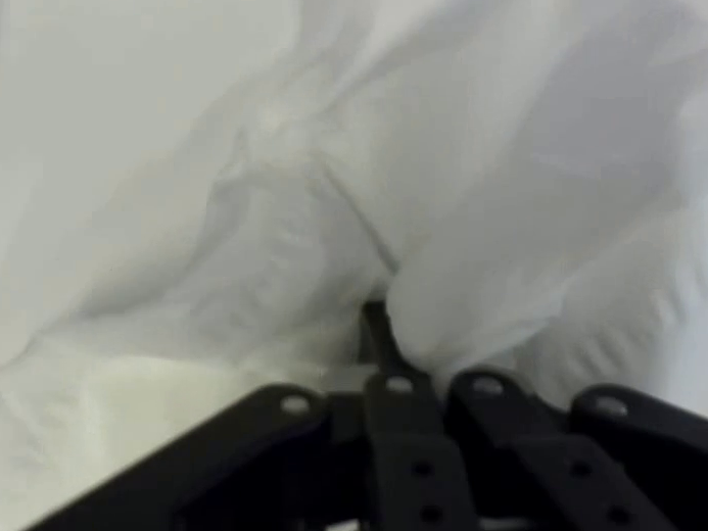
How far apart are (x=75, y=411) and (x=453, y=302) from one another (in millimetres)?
85

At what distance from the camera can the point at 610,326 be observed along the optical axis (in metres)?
0.155

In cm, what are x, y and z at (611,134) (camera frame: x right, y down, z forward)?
(5.0, -2.6, 15.6)

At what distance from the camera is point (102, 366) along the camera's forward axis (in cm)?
15.7

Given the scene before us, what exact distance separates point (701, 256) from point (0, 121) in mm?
149

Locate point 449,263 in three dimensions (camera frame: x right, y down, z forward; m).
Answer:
(0.018, 0.000, 0.150)

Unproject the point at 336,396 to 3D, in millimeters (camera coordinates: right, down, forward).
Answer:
(-3, 23, 133)

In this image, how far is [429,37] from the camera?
15.3 cm

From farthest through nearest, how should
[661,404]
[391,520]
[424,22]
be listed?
[424,22], [661,404], [391,520]

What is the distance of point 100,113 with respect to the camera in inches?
6.21

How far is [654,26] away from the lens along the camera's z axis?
0.527ft

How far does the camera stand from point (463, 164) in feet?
0.507

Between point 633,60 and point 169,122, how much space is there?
0.315 ft

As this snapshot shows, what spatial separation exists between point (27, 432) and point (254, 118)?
87 mm

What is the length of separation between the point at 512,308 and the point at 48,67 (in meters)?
0.108

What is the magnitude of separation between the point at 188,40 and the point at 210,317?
0.059m

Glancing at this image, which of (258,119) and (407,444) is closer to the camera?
(407,444)

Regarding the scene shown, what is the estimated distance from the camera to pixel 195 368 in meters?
0.155

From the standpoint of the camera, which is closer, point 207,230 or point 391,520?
point 391,520

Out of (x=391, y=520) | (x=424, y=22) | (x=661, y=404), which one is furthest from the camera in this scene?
(x=424, y=22)

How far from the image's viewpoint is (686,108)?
0.160m

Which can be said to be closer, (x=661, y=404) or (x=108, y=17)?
(x=661, y=404)

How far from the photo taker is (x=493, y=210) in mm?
152
